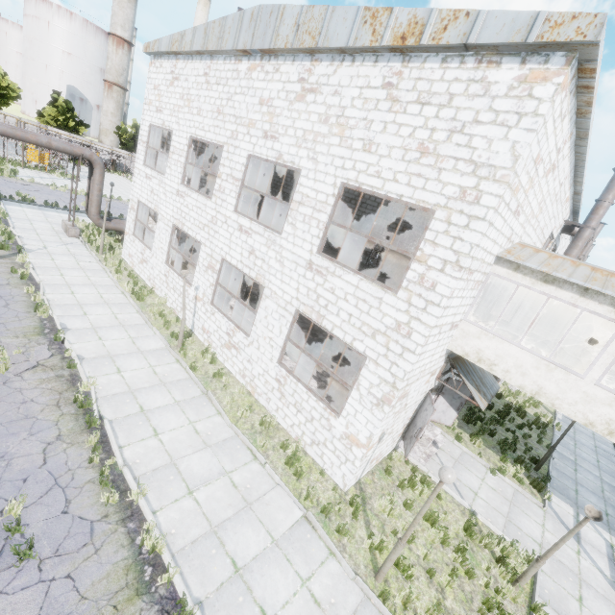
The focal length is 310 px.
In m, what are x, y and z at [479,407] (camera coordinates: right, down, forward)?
(9.13, 5.34, 16.36)

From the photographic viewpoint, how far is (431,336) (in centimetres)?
752

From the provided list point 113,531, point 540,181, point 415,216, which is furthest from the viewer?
point 415,216

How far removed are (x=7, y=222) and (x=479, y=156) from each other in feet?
80.2

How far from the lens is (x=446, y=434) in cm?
1314

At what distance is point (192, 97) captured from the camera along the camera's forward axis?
43.9 feet

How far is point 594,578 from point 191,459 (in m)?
12.2

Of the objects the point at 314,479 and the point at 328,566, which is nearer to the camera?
the point at 328,566

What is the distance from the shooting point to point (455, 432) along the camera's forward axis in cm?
1376

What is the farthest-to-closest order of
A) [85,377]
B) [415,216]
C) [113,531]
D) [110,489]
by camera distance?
[415,216], [85,377], [110,489], [113,531]

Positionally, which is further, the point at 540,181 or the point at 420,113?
the point at 540,181

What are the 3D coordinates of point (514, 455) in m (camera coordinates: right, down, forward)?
(9.27, 6.60, 13.76)

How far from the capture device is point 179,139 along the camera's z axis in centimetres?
1425

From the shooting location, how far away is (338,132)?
338 inches

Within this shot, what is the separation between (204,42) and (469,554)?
19554mm

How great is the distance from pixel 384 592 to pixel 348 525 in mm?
1567

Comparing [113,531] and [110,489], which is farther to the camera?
[110,489]

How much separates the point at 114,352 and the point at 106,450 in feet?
14.3

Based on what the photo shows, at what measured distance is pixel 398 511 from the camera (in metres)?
8.88

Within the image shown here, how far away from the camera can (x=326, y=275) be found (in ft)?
29.6

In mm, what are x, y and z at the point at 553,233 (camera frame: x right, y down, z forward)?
(11602, -3474, 14531)

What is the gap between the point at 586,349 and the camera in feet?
32.7

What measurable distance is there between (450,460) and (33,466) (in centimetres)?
1280
